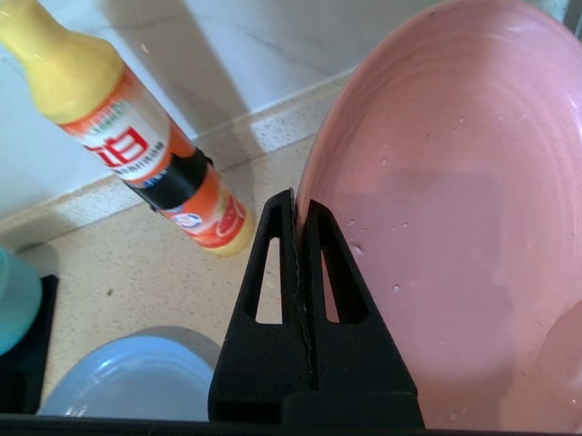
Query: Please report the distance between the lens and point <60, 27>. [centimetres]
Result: Approximately 19.6 cm.
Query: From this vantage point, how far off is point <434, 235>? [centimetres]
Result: Approximately 18.9 cm.
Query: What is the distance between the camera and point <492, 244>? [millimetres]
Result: Approximately 201 mm.
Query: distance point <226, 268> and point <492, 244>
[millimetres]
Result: Approximately 223 mm.
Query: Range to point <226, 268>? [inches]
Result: Approximately 14.0 in.
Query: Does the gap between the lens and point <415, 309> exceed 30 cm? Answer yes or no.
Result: No.
